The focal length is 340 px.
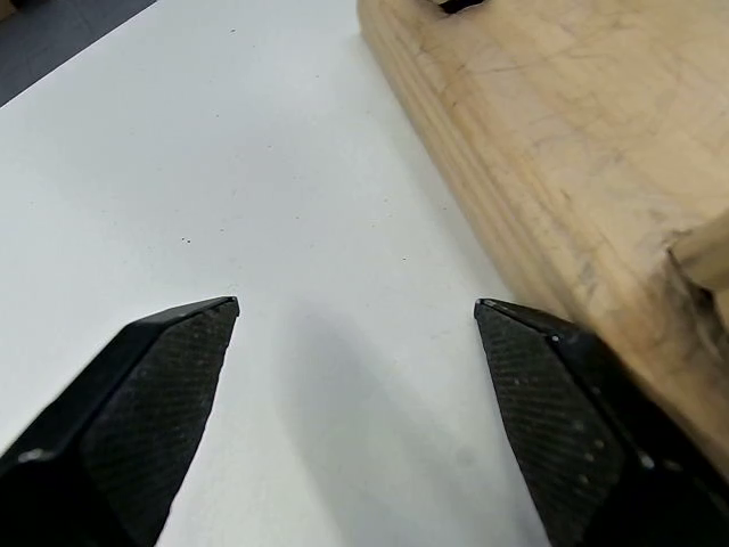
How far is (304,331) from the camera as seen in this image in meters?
0.110

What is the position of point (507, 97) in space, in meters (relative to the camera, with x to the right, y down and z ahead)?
(0.041, -0.055, 0.098)

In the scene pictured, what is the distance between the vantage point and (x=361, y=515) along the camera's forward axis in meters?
0.084

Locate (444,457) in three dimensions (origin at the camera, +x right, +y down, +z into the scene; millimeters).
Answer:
(20, 41, 85)

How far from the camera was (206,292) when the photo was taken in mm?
125

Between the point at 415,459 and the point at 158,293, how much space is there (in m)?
0.107

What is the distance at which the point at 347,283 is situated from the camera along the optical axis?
0.373 ft

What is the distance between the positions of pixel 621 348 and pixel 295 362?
0.081 metres

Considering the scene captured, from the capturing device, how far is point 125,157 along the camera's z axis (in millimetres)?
173

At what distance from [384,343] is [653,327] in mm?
62

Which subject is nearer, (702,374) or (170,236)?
(702,374)

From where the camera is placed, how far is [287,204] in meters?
0.134

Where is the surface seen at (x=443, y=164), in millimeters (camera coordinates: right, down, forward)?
(27, -43, 118)

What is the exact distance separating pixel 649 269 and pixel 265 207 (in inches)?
4.75

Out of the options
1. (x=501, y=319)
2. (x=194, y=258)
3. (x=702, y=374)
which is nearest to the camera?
(x=702, y=374)

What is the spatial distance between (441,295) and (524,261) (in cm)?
2.6

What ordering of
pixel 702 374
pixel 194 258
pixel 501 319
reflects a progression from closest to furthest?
pixel 702 374
pixel 501 319
pixel 194 258

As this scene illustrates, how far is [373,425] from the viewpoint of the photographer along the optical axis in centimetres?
9.3

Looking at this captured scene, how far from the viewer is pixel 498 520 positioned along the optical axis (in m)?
0.077

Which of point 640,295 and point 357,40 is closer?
point 640,295

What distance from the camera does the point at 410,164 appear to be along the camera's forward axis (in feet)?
0.425
